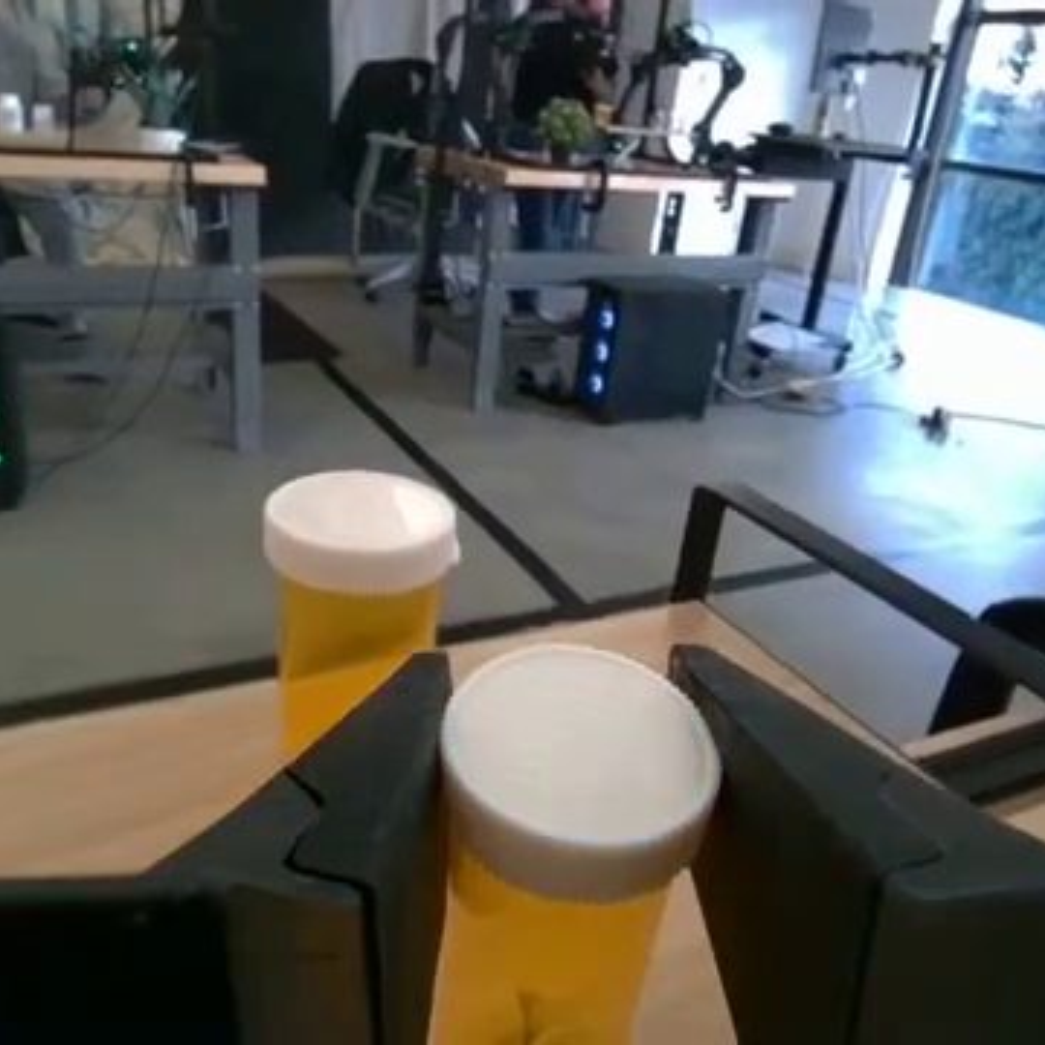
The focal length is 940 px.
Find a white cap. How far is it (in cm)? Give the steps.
Pixel: (579, 753)
Endpoints: (445, 773), (718, 773)
Apparent size = 718 - 445 = 273 px
Actual size: about 2.5 cm
Distance = focal length * actual size / apparent size = 940 * 2.5 / 273 = 8.6 cm
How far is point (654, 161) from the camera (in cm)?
334.1
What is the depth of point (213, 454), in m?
2.779
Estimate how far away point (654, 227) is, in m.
3.488
